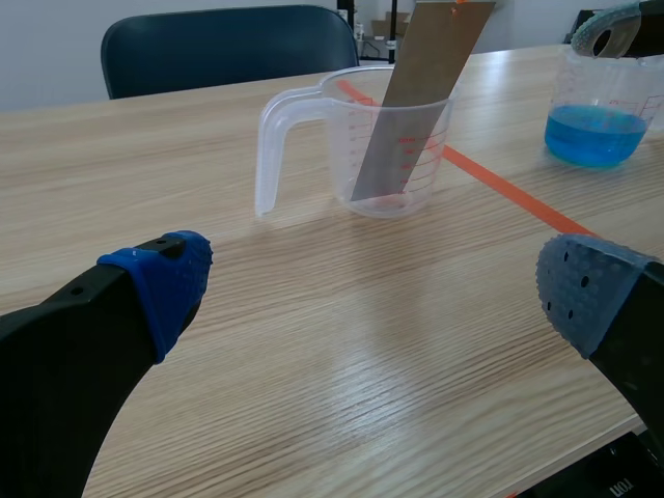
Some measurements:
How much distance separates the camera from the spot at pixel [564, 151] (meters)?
0.369
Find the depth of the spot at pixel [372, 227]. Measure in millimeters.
294
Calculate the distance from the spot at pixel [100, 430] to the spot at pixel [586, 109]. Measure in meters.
0.399
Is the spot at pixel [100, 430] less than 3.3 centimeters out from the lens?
no
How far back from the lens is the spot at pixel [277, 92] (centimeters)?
55.9
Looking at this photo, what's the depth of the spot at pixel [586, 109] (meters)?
0.340
